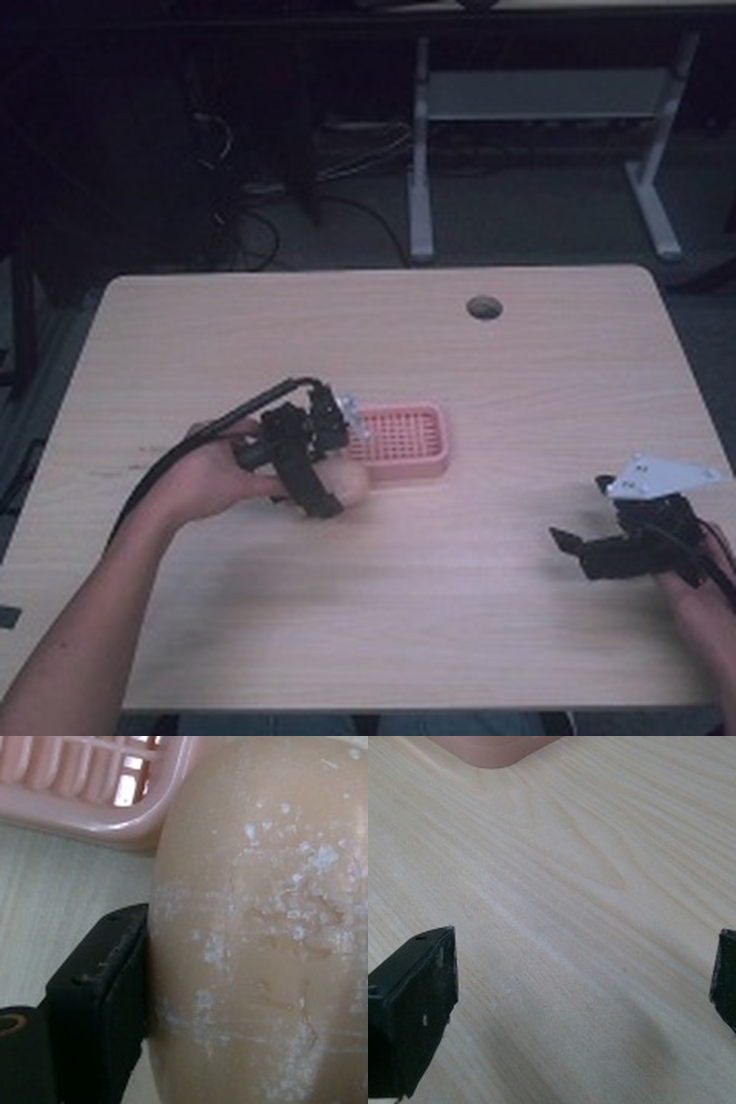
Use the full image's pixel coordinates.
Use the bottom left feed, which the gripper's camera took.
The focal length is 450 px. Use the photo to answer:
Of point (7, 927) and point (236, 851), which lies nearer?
point (236, 851)

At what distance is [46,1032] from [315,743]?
0.219 feet

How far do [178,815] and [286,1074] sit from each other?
0.164 ft

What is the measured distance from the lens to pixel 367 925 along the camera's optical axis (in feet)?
0.237

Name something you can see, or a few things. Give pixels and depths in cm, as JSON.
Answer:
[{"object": "dish", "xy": [42, 745], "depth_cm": 13.1}]

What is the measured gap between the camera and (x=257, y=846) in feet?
0.245

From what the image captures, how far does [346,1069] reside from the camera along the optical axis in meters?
0.074

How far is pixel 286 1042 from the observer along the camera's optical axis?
0.074m

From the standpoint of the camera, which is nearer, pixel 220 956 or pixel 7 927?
pixel 220 956

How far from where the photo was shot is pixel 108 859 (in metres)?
0.147

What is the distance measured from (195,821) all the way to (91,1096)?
0.159 ft

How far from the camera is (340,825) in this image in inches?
2.86

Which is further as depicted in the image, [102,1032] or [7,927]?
[7,927]

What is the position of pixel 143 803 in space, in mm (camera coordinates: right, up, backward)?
(-9, 29, -112)

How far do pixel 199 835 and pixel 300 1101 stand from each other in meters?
0.049

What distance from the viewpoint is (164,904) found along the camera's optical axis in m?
0.082

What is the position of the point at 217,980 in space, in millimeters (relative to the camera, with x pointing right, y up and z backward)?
(6, -10, -76)

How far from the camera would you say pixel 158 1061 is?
8.7 centimetres
